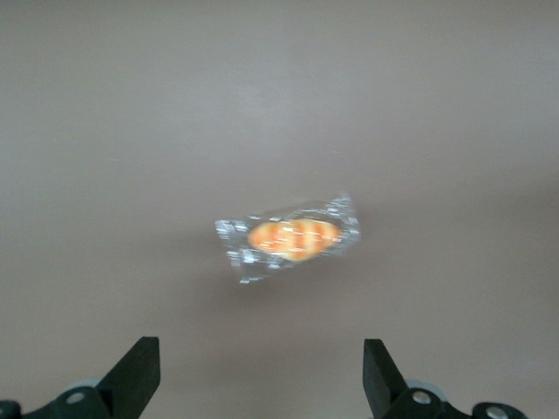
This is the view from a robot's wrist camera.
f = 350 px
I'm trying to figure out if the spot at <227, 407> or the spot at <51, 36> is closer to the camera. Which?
spot at <51, 36>

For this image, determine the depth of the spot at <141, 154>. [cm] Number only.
52.5

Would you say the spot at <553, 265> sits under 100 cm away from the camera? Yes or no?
yes

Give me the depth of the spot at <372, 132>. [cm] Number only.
53.2

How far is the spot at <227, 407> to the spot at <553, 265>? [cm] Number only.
60.0

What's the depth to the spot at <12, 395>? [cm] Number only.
57.0

